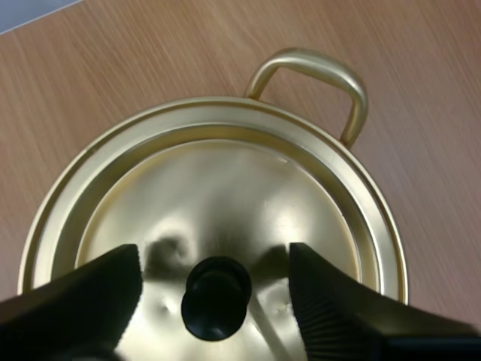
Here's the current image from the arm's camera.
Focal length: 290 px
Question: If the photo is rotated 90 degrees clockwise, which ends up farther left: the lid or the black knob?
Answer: the black knob

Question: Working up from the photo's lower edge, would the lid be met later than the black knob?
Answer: yes

